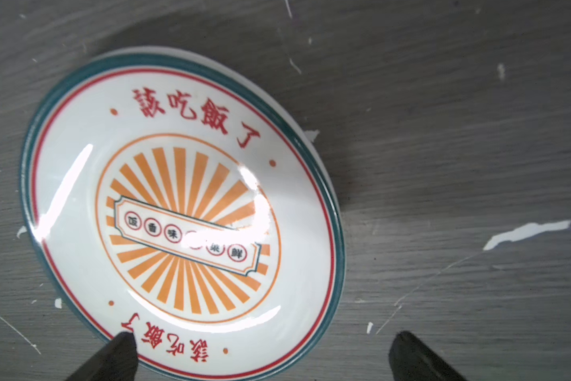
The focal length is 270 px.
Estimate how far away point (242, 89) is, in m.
0.103
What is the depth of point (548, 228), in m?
0.121
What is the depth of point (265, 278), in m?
0.138
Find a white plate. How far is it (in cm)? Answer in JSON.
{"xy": [180, 208], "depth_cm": 14.1}
